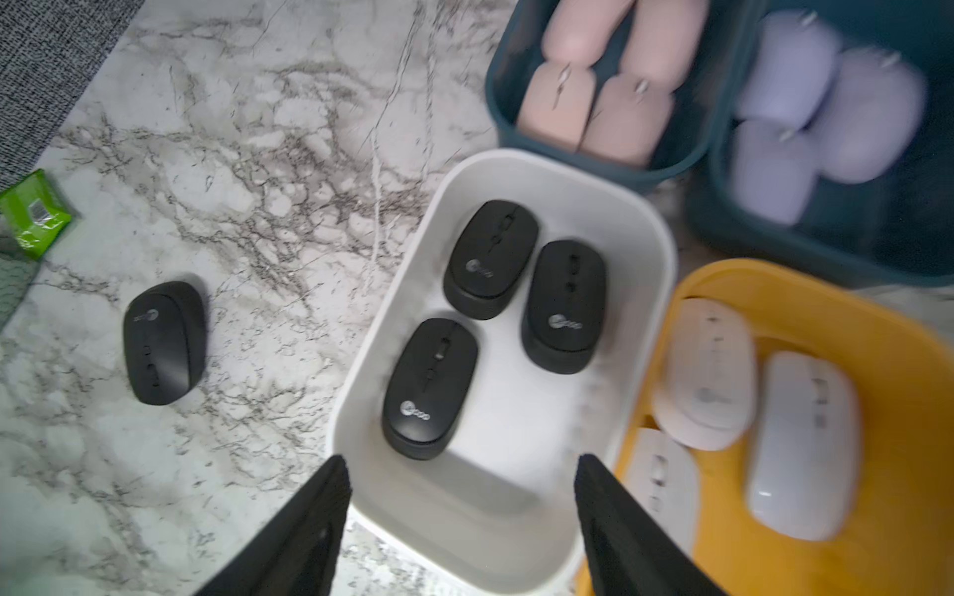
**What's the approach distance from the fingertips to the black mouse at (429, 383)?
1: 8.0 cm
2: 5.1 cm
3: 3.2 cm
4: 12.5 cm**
4

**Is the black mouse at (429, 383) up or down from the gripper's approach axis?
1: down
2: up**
1

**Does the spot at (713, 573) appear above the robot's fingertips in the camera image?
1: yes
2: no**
2

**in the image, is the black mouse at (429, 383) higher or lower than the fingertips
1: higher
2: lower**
1

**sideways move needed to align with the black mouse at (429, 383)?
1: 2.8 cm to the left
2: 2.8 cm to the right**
1

